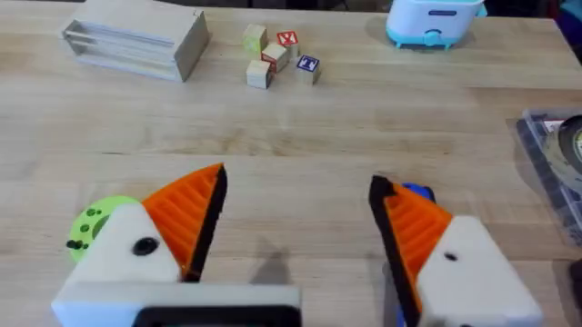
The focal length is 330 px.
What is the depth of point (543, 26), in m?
0.62
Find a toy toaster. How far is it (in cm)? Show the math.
Location: (429, 23)
Opposite edges: (386, 24), (469, 24)
Span in the image = 469 − 386 = 83 px
Physical span ≈ 12.7 cm
Depth = focal length × physical span / span in the image = 330 × 12.7 / 83 = 50.5 cm
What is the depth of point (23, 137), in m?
0.46
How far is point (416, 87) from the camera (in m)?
0.53
